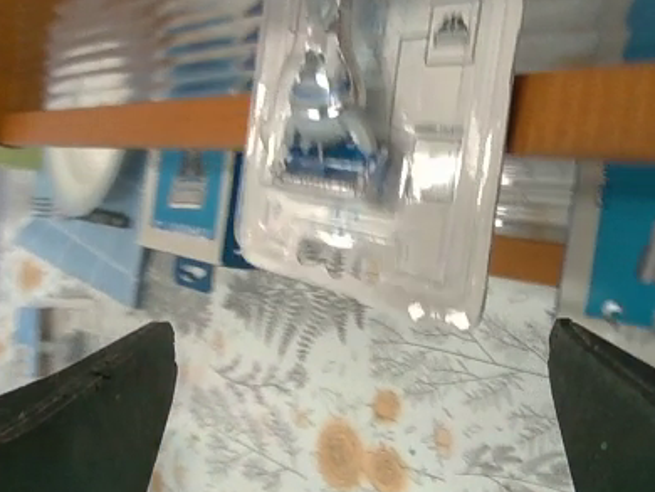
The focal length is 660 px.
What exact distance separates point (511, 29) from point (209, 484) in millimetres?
475

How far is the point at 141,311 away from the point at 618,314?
487 millimetres

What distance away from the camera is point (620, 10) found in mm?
239

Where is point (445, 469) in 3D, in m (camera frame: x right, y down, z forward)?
(0.066, 0.124, 0.361)

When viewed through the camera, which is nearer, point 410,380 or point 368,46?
point 368,46

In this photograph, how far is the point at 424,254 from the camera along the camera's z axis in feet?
0.558

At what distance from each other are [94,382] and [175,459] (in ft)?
1.651

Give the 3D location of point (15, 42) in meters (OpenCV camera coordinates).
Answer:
(-0.202, -0.132, 0.440)

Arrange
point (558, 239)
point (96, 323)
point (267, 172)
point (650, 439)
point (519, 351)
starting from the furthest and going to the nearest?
point (96, 323) → point (519, 351) → point (558, 239) → point (267, 172) → point (650, 439)

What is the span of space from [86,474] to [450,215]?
10.1 centimetres

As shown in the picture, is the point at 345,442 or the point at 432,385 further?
the point at 345,442

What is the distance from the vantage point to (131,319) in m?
0.646

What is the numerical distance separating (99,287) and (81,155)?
14.1 cm

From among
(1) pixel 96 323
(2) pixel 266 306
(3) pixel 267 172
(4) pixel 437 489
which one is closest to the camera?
(3) pixel 267 172

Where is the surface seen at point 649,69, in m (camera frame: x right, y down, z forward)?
(0.066, -0.036, 0.132)

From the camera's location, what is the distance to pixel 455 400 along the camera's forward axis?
14.04 inches

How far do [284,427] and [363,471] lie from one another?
0.080 metres

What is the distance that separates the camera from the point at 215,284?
53.7 centimetres

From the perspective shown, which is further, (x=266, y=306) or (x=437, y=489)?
(x=266, y=306)

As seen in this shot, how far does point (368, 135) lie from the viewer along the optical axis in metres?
0.177

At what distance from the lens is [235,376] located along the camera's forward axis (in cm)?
51.3

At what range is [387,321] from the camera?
0.397 m

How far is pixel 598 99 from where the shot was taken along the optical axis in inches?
5.50
